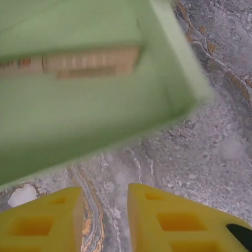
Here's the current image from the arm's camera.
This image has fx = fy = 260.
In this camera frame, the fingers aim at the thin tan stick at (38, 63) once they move up.
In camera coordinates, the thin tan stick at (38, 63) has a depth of 16.4 centimetres.
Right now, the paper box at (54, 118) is 8.7 centimetres from the gripper tips.
